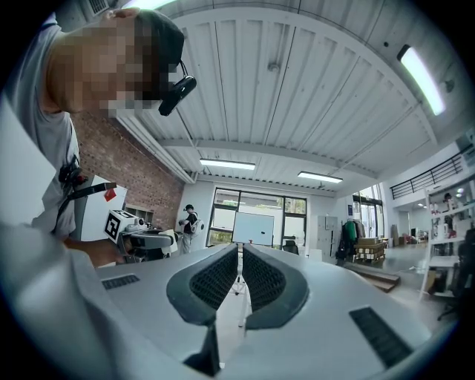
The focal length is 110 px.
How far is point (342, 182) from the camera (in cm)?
298.4
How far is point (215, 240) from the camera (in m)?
3.70
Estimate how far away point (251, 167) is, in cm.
231.5
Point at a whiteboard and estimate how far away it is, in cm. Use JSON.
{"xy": [256, 228], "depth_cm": 319.5}
